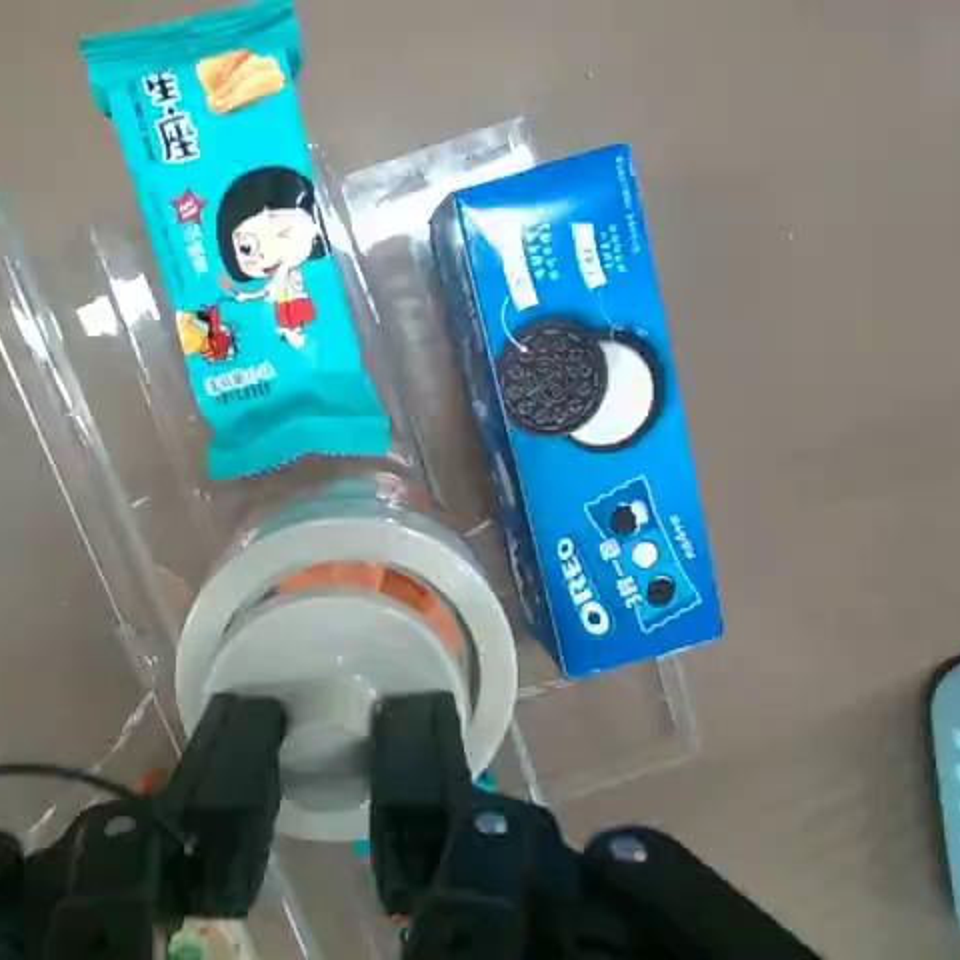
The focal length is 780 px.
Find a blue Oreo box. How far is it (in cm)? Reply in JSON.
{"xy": [543, 251], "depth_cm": 25.1}
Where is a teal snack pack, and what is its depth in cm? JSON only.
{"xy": [197, 95], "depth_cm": 19.8}
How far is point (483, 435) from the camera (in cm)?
31.5
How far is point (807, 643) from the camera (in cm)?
37.5
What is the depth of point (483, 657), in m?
0.18
